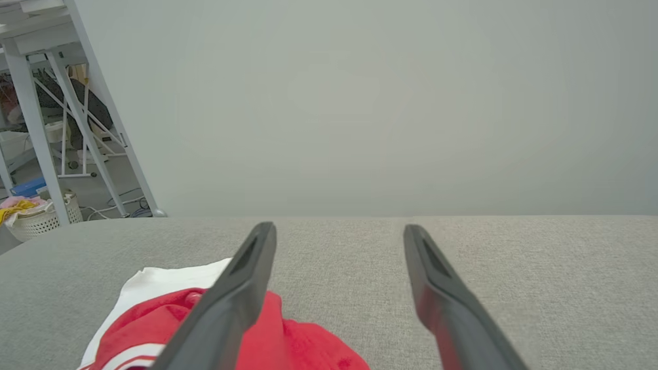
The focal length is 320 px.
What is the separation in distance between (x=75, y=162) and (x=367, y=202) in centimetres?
260.7

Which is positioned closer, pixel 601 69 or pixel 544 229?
pixel 544 229

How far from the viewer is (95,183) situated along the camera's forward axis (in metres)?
2.007

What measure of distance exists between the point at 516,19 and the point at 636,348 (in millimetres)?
468

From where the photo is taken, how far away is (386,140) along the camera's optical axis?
0.623m

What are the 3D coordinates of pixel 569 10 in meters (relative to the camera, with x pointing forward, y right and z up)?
(0.473, 0.355, 0.258)

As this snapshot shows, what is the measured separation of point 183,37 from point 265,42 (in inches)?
6.90

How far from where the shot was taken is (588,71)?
498 mm

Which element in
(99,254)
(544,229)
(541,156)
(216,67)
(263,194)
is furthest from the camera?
(263,194)

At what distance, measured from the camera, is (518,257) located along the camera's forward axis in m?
0.328

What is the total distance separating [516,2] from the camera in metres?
0.486

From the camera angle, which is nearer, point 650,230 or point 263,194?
point 650,230

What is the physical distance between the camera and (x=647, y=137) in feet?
1.679

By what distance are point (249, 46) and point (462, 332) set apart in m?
0.646

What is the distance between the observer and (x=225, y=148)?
2.385 ft

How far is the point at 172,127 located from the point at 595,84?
0.814 metres

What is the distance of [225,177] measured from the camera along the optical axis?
76.3 cm

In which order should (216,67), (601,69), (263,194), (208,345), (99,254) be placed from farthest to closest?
1. (263,194)
2. (216,67)
3. (601,69)
4. (99,254)
5. (208,345)

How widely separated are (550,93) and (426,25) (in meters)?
0.230

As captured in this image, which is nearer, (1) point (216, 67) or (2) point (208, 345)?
(2) point (208, 345)

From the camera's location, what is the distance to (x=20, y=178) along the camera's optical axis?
7.359ft

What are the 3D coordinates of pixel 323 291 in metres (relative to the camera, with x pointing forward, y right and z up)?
(0.309, -0.005, -0.105)

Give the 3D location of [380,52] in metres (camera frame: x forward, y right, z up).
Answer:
(0.562, 0.088, 0.228)
